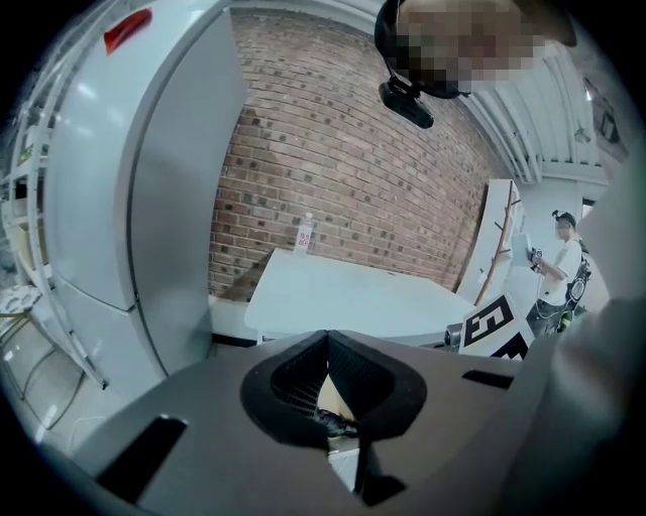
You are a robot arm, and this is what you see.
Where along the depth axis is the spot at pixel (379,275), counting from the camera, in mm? The depth is 840 mm.
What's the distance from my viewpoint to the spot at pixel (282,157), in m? Roughly 0.676 m from the viewpoint.
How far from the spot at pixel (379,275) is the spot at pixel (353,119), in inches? Roughly 35.9 in in a straight line.
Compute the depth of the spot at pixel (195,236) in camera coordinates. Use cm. Around 50.4 cm.
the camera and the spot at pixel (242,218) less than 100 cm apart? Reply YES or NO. YES.
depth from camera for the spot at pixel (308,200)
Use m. 0.770 m from the camera.
